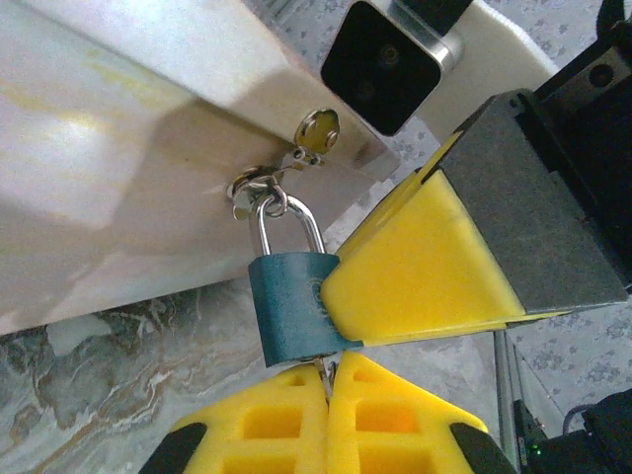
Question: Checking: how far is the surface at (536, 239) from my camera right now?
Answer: 8.3 centimetres.

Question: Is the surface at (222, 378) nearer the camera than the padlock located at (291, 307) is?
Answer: Nope.

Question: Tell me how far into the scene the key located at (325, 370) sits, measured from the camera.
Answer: 8.4 centimetres.

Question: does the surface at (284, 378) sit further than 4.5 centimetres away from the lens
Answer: Yep.

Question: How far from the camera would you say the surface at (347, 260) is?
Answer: 8.4 centimetres.

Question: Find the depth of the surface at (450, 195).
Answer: 7.8 centimetres.

